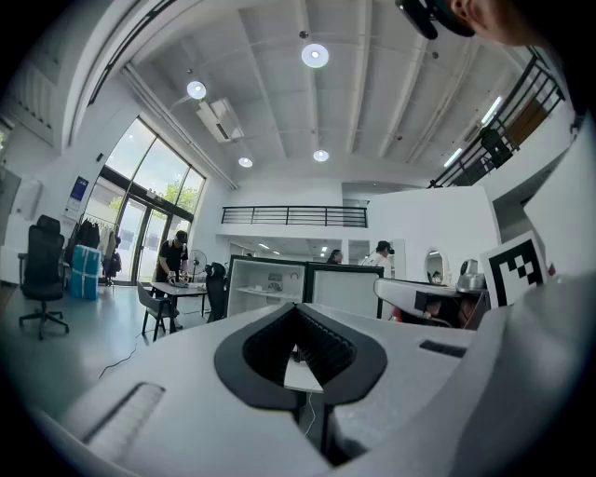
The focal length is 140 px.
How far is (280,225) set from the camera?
5.078 meters

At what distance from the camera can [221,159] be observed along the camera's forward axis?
454.7 cm

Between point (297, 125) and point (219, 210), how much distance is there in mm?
4259

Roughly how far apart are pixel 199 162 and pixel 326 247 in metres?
5.553

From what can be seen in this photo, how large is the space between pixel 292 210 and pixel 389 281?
201.69 inches

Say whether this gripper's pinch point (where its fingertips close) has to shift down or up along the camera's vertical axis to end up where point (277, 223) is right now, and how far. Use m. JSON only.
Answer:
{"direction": "up", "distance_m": 0.565}

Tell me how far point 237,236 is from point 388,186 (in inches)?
251.48

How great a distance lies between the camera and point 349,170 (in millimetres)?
5136

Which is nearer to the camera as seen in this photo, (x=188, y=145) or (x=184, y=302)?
(x=184, y=302)

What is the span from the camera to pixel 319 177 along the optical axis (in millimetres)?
5276

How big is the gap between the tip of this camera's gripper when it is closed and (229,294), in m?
0.706

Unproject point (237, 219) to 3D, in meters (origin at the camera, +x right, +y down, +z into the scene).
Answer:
(-2.387, -0.701, 5.315)

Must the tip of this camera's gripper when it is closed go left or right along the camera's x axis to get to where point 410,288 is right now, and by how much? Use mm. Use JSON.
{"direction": "right", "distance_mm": 109}

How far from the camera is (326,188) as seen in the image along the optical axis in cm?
516.6

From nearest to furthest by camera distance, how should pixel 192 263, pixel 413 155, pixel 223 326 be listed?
pixel 223 326
pixel 192 263
pixel 413 155

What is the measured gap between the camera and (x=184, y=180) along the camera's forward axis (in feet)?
12.045

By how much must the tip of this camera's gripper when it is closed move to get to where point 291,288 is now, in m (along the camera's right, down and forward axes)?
(-0.045, 0.263, 0.722)

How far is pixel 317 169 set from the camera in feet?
17.556

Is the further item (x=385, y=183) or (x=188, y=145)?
(x=385, y=183)

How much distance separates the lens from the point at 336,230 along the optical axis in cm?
483.2

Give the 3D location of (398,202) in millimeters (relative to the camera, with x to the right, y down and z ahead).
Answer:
(2329, -801, 2824)

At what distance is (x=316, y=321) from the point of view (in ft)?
0.268

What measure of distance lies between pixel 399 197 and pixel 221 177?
19.625ft

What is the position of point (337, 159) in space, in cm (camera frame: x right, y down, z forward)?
(164.4, -321.6, 530.4)

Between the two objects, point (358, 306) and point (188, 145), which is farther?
point (188, 145)

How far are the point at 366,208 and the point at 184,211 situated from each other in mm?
6312

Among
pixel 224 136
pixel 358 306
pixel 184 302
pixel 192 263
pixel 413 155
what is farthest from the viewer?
pixel 413 155
